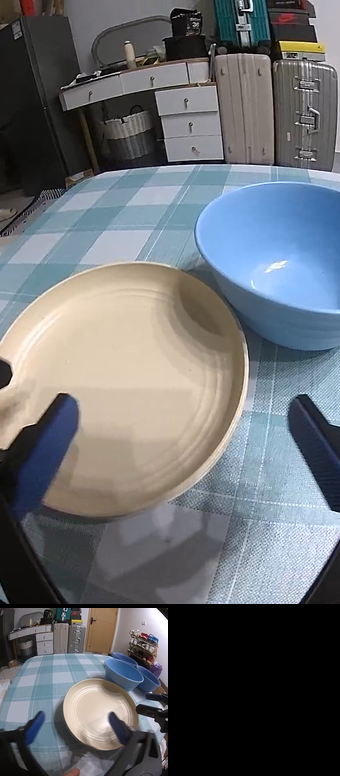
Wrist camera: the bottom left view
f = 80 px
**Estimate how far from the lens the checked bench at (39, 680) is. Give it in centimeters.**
32.5

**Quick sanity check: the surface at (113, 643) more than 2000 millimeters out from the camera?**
yes

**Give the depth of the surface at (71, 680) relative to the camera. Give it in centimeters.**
36.1

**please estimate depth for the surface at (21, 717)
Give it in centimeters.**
18.5

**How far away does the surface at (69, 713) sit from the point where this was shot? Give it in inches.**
8.0

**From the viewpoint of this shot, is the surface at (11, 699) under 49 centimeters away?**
yes

